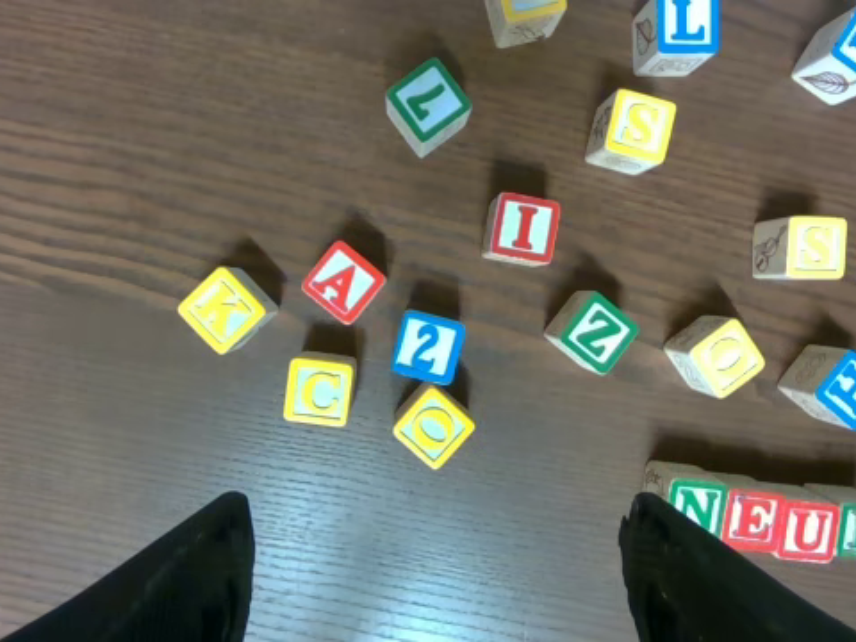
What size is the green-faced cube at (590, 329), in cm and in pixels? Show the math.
Real size ≈ 3.8 cm
Endpoints: (562, 307), (622, 355)
Size in pixels = √((622 − 562)² + (355 − 307)²) = 77 px
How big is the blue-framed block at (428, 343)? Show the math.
Real size ≈ 3.0 cm
Endpoints: (420, 378), (436, 316)
Size in pixels = √((436 − 420)² + (378 − 316)²) = 64 px
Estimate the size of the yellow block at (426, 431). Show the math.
Real size ≈ 3.1 cm
Endpoints: (410, 450), (454, 400)
Size in pixels = √((454 − 410)² + (450 − 400)²) = 67 px
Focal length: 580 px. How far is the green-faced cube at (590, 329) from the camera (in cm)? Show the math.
Distance from the camera = focal length × real size ÷ size in pixels = 580 × 3.8 ÷ 77 = 28.6 cm
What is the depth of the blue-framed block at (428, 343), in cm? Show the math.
Distance from the camera = focal length × real size ÷ size in pixels = 580 × 3.0 ÷ 64 = 27.2 cm
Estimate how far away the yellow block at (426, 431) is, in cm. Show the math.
Distance from the camera = focal length × real size ÷ size in pixels = 580 × 3.1 ÷ 67 = 26.8 cm
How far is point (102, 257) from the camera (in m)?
0.29
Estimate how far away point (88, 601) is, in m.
0.06
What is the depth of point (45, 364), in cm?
29.3
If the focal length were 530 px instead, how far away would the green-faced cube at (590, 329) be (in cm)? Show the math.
Distance from the camera = focal length × real size ÷ size in pixels = 530 × 3.8 ÷ 77 = 26.2 cm
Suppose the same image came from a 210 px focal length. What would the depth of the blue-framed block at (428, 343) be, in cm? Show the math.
Distance from the camera = focal length × real size ÷ size in pixels = 210 × 3.0 ÷ 64 = 9.8 cm
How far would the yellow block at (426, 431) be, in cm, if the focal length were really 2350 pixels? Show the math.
Distance from the camera = focal length × real size ÷ size in pixels = 2350 × 3.1 ÷ 67 = 108.7 cm
